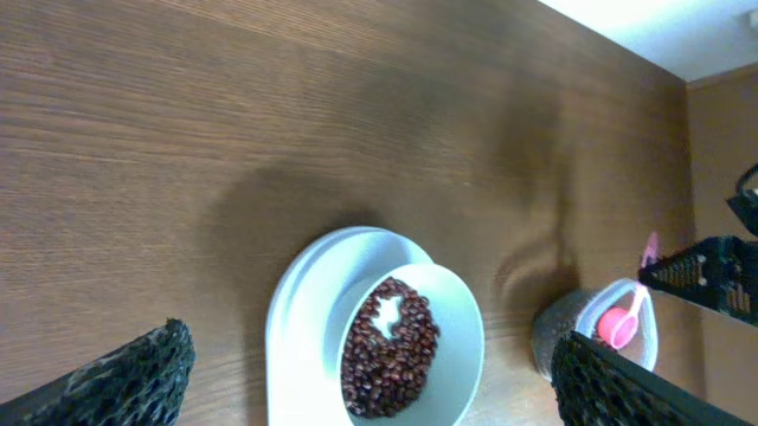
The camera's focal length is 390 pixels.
<question>How much further along its pointing direction must the tool tip go to reach the level of the white bowl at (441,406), in cm?</question>
<answer>approx. 11.1 centimetres</answer>
<question>lateral offset of the white bowl from the gripper fingers, in cm?</question>
<answer>right by 4.4 centimetres</answer>
<question>The white bowl - up or down from the tool axis in the wrist image?</question>
<answer>down</answer>
